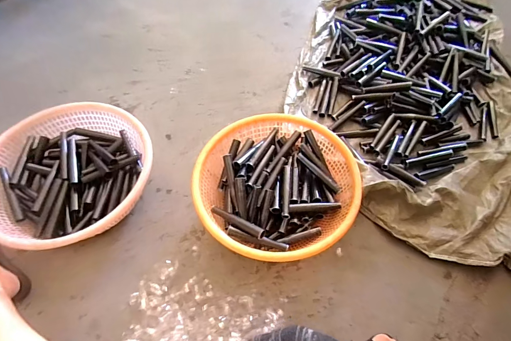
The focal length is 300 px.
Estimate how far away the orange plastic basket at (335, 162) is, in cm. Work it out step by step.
Edge pixels: (191, 186), (362, 186)
True span ≈ 45.4 cm
Span in pixels = 362 - 191 = 171 px
Distance from the camera = focal length × true span / span in pixels = 300 × 45.4 / 171 = 79.6 cm
